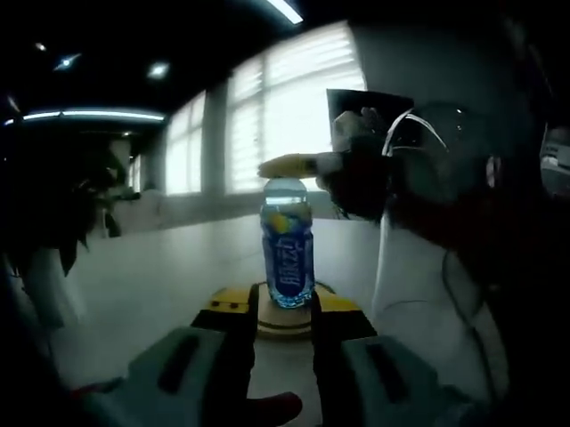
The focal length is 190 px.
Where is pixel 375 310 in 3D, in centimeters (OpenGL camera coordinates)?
(13.2, -16.2, -23.5)

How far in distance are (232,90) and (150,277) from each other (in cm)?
262.4

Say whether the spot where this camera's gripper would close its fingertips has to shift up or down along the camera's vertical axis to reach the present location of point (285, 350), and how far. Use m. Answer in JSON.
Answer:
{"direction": "down", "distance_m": 0.121}

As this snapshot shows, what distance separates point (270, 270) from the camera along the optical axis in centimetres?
25.0

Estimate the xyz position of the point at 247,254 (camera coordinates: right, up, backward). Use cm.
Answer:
(-12.3, -14.4, -52.6)

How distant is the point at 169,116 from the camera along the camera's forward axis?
326.2 cm

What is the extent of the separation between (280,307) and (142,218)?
1379 mm

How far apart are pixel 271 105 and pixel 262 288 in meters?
1.98

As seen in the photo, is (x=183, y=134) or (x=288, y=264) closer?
(x=288, y=264)

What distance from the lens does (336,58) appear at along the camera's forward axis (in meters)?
1.40

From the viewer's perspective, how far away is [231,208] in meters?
2.23

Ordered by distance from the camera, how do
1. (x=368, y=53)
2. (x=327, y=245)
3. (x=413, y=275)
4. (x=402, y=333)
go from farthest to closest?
(x=368, y=53) > (x=327, y=245) > (x=413, y=275) > (x=402, y=333)

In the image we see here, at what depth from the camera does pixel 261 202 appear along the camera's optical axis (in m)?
1.97

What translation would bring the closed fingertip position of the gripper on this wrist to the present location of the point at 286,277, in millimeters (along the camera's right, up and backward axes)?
(-2, -45, -113)

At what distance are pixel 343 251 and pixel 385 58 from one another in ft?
5.63

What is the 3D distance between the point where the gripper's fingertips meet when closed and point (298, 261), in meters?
0.12

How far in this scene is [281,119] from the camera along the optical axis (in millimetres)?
1789

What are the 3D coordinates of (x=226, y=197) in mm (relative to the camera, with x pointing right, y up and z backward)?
(-788, 105, -2271)

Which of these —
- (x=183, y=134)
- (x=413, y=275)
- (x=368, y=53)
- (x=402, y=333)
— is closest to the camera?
(x=402, y=333)

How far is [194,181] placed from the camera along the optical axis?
270.4cm

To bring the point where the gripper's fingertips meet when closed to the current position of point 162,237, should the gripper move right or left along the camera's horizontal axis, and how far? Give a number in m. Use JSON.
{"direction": "left", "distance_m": 0.572}

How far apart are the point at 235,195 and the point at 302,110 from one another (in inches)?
48.10

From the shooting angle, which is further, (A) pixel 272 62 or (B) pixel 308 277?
(A) pixel 272 62

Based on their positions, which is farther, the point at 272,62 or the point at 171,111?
the point at 171,111

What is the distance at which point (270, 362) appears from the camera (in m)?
0.15

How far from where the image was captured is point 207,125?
8.207 feet

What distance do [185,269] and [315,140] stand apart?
149.7cm
